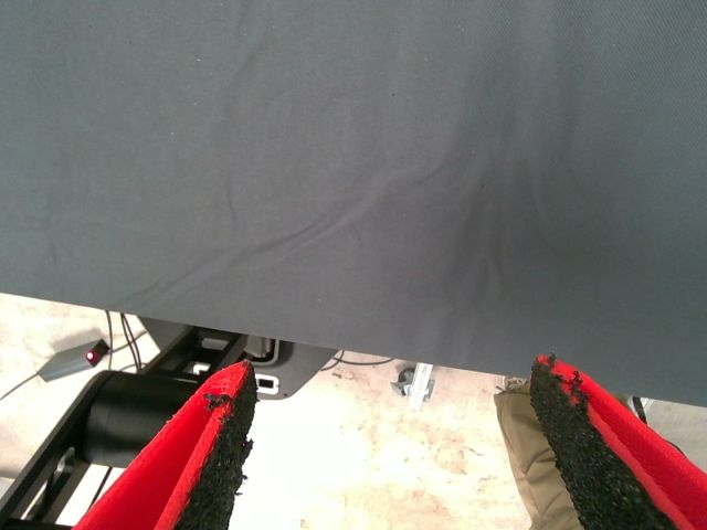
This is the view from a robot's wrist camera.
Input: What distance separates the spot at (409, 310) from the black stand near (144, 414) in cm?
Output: It's about 41.8 cm.
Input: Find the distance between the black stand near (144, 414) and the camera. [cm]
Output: It's about 51.8 cm away.
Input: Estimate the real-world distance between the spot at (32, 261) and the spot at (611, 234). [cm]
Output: About 35.9 cm.
